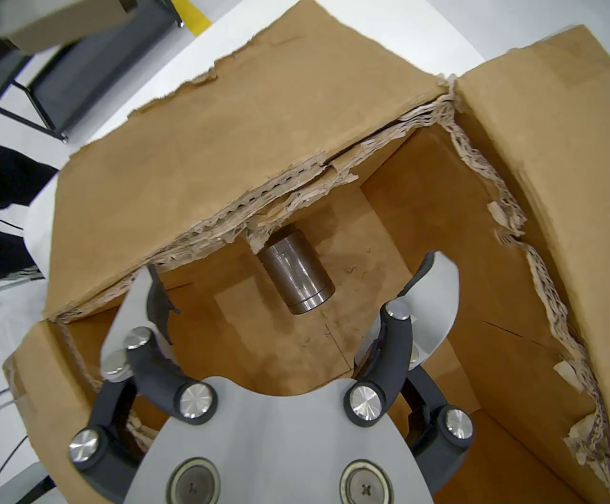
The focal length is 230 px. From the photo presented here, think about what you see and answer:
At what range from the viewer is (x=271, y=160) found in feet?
0.358

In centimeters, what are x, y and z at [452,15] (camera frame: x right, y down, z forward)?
(68.1, -100.3, 86.0)

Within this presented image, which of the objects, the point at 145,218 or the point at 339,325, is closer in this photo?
the point at 145,218

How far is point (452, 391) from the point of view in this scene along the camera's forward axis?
26.0 cm

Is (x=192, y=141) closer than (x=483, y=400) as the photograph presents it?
Yes

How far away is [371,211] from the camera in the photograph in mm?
256

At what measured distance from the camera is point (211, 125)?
0.419 ft

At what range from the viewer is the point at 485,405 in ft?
0.814

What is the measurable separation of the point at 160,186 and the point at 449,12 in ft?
4.708

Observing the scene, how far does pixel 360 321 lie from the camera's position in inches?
10.28

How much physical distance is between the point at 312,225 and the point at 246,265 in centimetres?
9.0

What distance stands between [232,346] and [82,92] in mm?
1305

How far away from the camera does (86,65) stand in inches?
34.33

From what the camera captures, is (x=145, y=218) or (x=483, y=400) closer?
(x=145, y=218)

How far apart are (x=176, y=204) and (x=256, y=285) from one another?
16.7cm

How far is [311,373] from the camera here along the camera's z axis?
26.7 centimetres

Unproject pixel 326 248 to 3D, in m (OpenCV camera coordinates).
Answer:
(0.034, 0.002, 0.260)

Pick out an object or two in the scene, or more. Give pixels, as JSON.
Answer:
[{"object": "dark metal cylinder", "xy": [296, 279]}]
